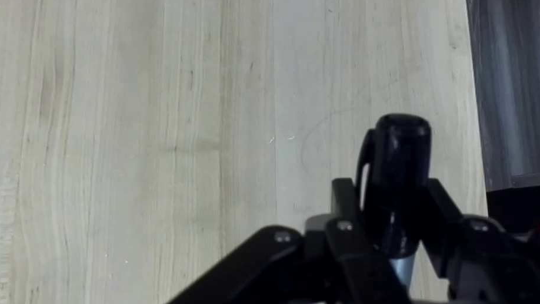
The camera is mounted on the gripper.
(1) The spot at pixel [99, 17] — depth (cm)? No need to be exact. Don't use digits.
Solution: thirty-three centimetres
(2) Please give distance of the spot at pixel [398, 264] from the spot at pixel [281, 70]. Use cm. No need to be exact. Don't use digits.
Solution: twenty-three centimetres
(3) Camera-to-spot at pixel [257, 29] range (cm)? No need to be exact. Don't use digits.
Solution: thirty-five centimetres
(4) How much distance lies between the spot at pixel [259, 212] and the spot at pixel [285, 205], point to point (cm)? No need to be exact. Don't use digits.
Solution: two centimetres
(5) the depth at the spot at pixel [398, 264] (cm)? No need to be exact. Don't use digits.
Solution: fifteen centimetres
